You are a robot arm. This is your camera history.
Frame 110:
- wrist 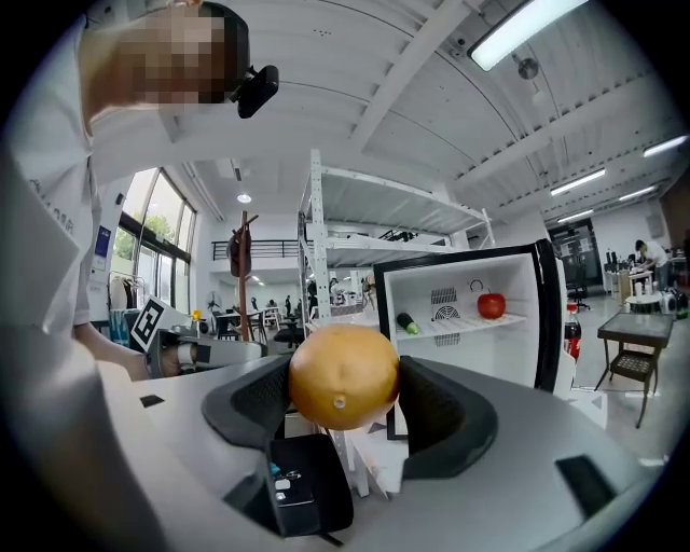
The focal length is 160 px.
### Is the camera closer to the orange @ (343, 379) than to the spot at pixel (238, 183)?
yes

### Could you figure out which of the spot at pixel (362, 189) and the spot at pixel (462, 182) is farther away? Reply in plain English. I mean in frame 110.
From the camera's viewpoint, the farther of the spot at pixel (362, 189) and the spot at pixel (462, 182) is the spot at pixel (462, 182).

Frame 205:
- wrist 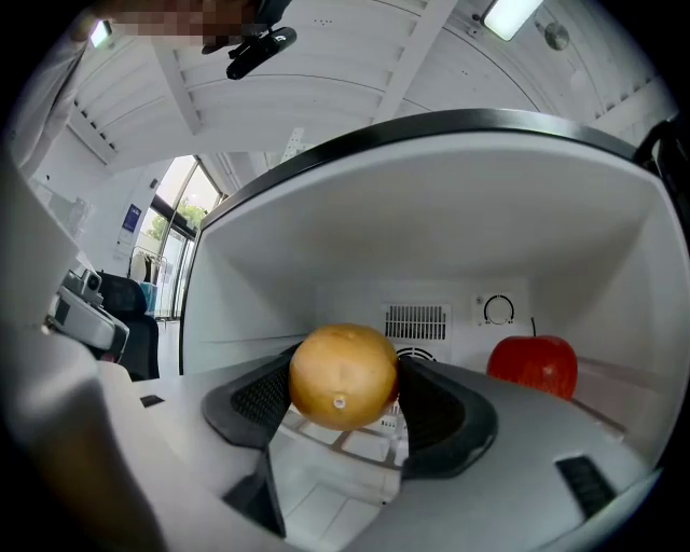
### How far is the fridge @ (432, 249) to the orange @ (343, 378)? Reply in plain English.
In the real scene, the fridge @ (432, 249) and the orange @ (343, 378) are separated by 0.12 meters, point to point.

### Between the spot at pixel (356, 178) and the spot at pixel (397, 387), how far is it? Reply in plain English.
Straight-line distance, the spot at pixel (397, 387) to the spot at pixel (356, 178): 0.11 meters.

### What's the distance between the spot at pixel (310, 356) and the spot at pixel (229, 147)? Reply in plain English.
Taking depth into account, the spot at pixel (310, 356) and the spot at pixel (229, 147) are 2.15 meters apart.

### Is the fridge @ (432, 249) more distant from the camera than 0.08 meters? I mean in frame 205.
yes

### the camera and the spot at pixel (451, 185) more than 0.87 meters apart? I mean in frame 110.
yes

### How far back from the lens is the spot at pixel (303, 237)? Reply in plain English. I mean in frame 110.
Looking through the camera, the spot at pixel (303, 237) is about 1.22 meters away.

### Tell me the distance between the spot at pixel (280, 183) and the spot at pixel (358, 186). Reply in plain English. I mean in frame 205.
From the spot at pixel (280, 183) to the spot at pixel (358, 186) it is 0.05 meters.

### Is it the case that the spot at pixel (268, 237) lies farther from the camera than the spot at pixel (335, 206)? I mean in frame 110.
yes

